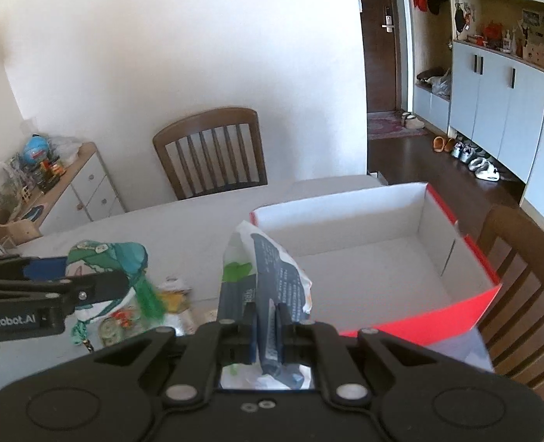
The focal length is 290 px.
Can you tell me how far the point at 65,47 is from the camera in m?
0.834

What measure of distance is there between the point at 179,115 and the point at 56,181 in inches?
23.50

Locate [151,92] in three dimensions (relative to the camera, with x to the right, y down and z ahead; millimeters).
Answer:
(-509, -554, 1070)

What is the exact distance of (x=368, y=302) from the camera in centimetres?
38.2

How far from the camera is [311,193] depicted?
60.8cm

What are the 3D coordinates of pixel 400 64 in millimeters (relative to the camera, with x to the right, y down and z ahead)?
(1325, -1653, 2475)

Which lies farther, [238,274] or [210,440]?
[238,274]

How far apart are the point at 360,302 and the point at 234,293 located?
0.286 meters

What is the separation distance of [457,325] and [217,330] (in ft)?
1.067

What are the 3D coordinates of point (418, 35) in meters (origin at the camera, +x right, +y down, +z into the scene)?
(1.421, -1.843, 2.135)

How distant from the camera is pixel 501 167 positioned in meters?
1.656

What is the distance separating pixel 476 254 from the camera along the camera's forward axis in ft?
0.944

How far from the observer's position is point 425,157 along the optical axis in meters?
2.113

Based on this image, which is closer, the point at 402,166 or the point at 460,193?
the point at 460,193

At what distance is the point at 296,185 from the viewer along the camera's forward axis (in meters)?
0.638

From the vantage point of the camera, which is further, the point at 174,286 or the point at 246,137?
the point at 246,137

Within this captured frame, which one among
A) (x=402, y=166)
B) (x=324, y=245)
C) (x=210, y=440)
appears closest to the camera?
(x=210, y=440)

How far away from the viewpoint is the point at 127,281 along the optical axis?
160 millimetres

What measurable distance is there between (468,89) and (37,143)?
2.785 meters

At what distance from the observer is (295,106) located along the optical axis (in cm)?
120.8

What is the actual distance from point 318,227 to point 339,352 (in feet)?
1.216

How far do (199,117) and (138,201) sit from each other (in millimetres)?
582

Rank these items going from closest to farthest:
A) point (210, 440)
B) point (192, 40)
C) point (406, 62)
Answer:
point (210, 440), point (192, 40), point (406, 62)
